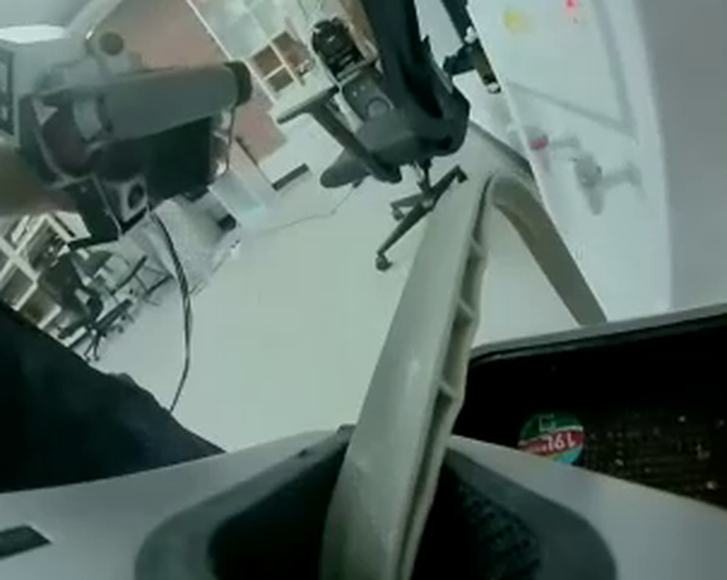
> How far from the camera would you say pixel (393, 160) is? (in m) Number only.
1.21
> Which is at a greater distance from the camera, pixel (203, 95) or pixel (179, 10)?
pixel (179, 10)
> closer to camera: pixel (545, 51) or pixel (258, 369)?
pixel (545, 51)
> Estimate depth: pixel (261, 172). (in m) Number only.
3.50
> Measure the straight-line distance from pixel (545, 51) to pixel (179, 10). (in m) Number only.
3.96
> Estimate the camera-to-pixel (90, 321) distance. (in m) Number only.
3.25
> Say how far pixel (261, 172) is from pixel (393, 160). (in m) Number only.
2.67
